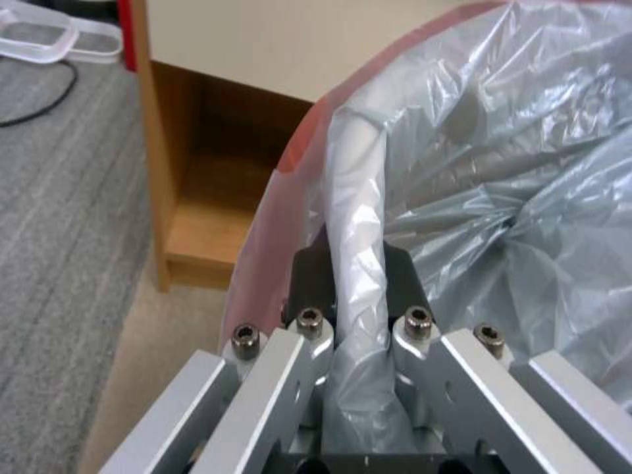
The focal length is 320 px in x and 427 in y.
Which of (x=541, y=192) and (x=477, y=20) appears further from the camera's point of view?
(x=541, y=192)

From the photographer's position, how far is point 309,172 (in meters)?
0.14

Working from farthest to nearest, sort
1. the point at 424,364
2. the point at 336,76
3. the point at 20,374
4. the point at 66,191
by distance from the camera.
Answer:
the point at 66,191 → the point at 20,374 → the point at 336,76 → the point at 424,364

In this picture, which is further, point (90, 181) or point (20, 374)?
point (90, 181)

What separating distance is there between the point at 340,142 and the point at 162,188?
35.3 cm

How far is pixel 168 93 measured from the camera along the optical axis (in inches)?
14.97

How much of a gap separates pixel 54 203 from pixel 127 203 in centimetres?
10.4

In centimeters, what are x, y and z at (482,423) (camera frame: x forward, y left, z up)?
(6.8, -3.5, -3.0)

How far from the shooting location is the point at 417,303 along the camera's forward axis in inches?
3.86

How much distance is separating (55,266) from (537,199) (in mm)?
579

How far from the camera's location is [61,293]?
1.462 ft

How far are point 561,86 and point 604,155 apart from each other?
0.143 feet

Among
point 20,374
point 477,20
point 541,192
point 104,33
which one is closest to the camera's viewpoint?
point 477,20

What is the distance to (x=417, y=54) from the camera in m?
0.12

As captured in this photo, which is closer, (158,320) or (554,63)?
(554,63)

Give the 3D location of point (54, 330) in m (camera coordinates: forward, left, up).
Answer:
(0.417, 0.343, -0.091)

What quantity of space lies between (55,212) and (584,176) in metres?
0.66

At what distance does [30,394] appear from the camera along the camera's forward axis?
373 mm

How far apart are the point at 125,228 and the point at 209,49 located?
1.107ft

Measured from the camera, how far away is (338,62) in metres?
0.32

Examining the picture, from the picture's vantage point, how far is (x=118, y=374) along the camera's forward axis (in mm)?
409

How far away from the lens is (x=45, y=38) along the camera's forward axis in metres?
0.74

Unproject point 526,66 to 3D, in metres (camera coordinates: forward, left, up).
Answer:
(0.131, -0.087, 0.053)
